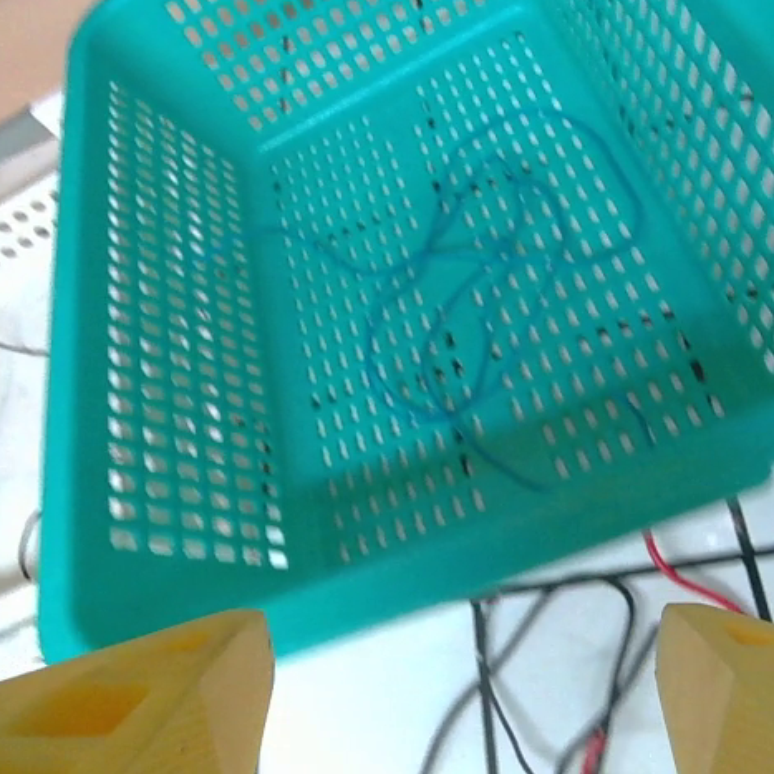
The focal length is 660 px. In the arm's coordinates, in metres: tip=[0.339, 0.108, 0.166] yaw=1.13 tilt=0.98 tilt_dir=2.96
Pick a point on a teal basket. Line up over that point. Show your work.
Teal basket: pixel (451, 289)
Going straight down, the gripper lands at: (628, 692)
Gap right in the picture ~ -0.057 m
Gap up in the picture ~ 0.177 m
Picture right, in the arm's axes = (cos(yaw), sin(yaw)) = (cos(1.13), sin(1.13)) = (0.427, 0.904)
Picture up, in the arm's axes = (-sin(yaw), cos(yaw)) = (-0.904, 0.427)
Move = gap right * picture right + gap up * picture up = -0.057 * (0.427, 0.904) + 0.177 * (-0.904, 0.427) = (-0.184, 0.024) m
Target = tip + move = (0.339, 0.108) + (-0.184, 0.024) = (0.155, 0.132) m
Distance to move = sqrt((-0.184)**2 + 0.024**2) = 0.186 m
Lined up before the move (within 0.02 m)? 0.186 >= 0.02, so no
